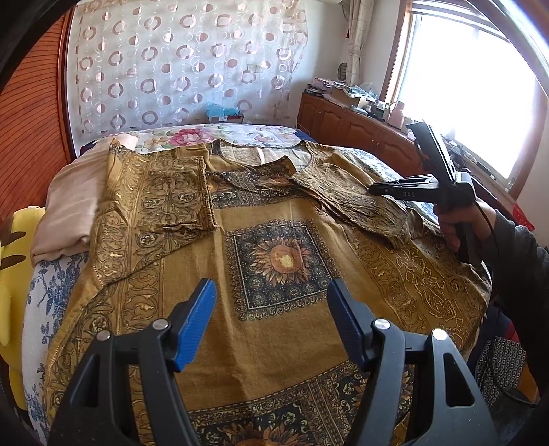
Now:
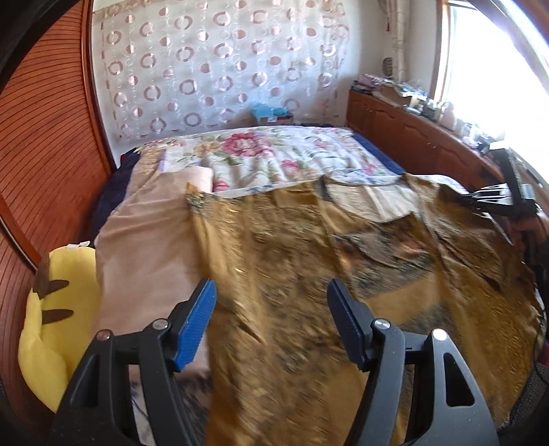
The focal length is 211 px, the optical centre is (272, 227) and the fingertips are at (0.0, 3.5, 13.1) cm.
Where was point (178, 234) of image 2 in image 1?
[99, 168]
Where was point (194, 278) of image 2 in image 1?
[99, 185]
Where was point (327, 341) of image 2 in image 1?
[173, 228]
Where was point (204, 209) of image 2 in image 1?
[119, 153]
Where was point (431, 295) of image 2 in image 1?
[290, 213]
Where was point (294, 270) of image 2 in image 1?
[169, 190]
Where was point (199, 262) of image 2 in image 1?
[105, 178]
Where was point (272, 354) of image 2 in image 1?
[132, 233]
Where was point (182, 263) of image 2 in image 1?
[96, 179]
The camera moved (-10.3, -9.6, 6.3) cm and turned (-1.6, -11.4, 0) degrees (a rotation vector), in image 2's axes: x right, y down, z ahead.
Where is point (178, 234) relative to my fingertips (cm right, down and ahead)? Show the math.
Match in image 1: (99, 168)
Lens distortion: too large to triangulate
Depth: about 18.3 cm
Right of the camera: about -8.8 cm
Down from the camera: about 0.7 cm
From the fingertips = (right, down, depth) - fingertips = (-8.8, 0.7, 18.3) - (0.0, 3.5, 13.1) = (-8.8, -2.8, 5.2) cm
Would the fingertips close on that exact spot? no
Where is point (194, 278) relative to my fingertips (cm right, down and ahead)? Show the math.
Match in image 1: (99, 185)
Lens distortion: too large to triangulate
Depth: about 15.7 cm
Right of the camera: about -6.3 cm
Down from the camera: about 4.0 cm
From the fingertips = (right, down, depth) - fingertips = (-6.3, 4.0, 15.7) - (0.0, 3.5, 13.1) = (-6.3, 0.5, 2.6) cm
Would the fingertips close on that exact spot? no
